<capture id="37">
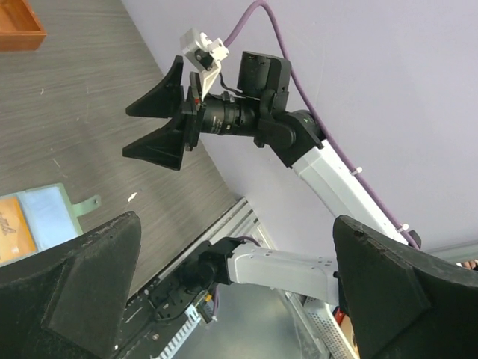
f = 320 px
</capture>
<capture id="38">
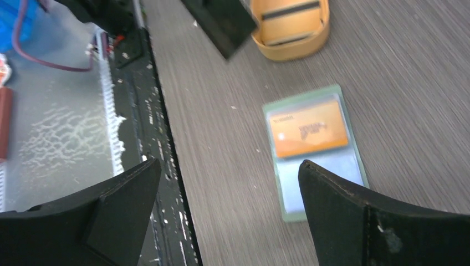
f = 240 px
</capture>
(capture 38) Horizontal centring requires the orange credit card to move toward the left.
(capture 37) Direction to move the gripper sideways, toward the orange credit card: left.
